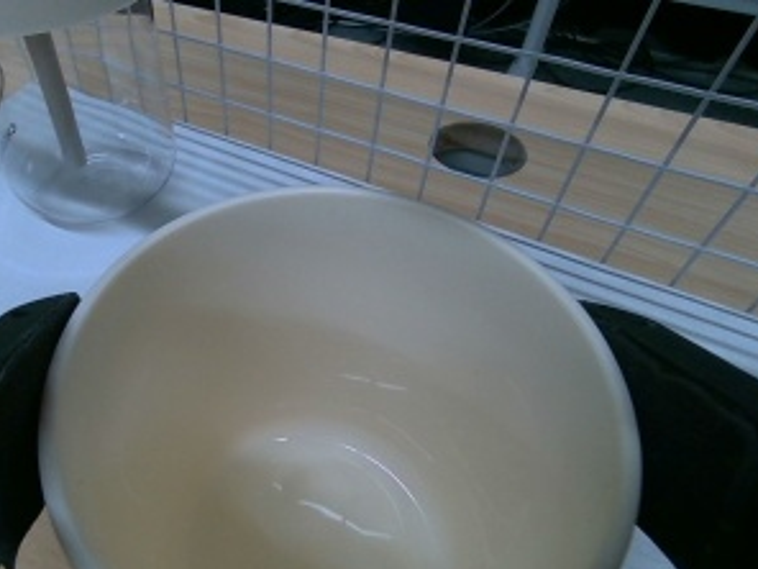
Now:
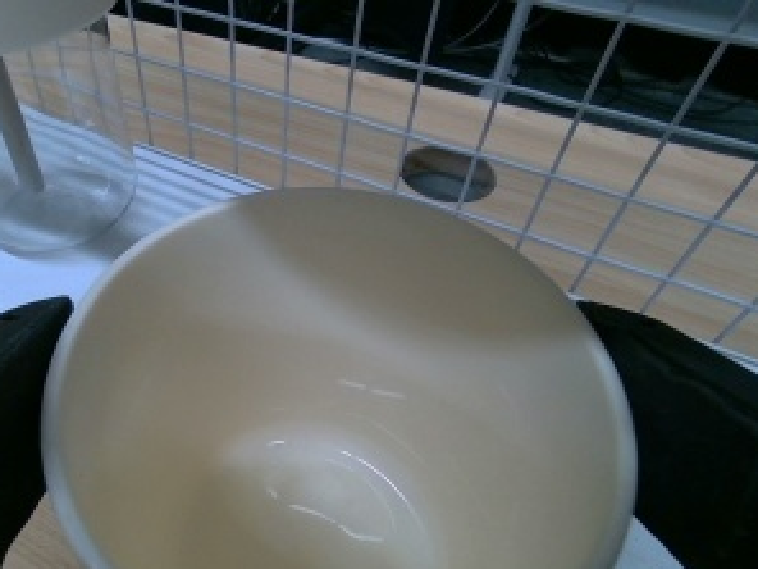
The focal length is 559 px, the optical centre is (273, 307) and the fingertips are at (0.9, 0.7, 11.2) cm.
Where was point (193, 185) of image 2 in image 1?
[228, 160]
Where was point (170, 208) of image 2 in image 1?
[206, 183]
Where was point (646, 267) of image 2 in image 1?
[679, 237]
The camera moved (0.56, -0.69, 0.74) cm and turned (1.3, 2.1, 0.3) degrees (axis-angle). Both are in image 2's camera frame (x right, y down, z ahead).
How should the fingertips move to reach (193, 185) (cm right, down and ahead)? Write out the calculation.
In image 1: (228, 160)
Lens distortion: small
Without the rotation = (228, 160) rotated by (-1.3, -2.1, -0.3) degrees = (207, 173)
Disparity in x = 207 - 193 = 14 px
Pixels from centre = 207 - 273 = -66 px
Depth = (focal length × move right - pixels from centre × move ahead) / disparity = (559 × 0.56 - (-66) × 0.74) / 14 = (313.04 - (-48.84)) / 14 = 361.88 / 14 = 25.8 cm
Right of the camera = (x - centre x) × depth / focal length = (193 - 273) × 25.8 / 559 = -3.7 cm
Down from the camera = (y - centre y) × depth / focal length = (185 - 307) × 25.8 / 559 = -5.6 cm
Offset = (right, down, depth) - fingertips = (-3.7, -5.6, 25.8) - (0.9, 0.7, 11.2) = (-4.6, -6.3, 14.6) cm
Is that point where the fingertips would close? no
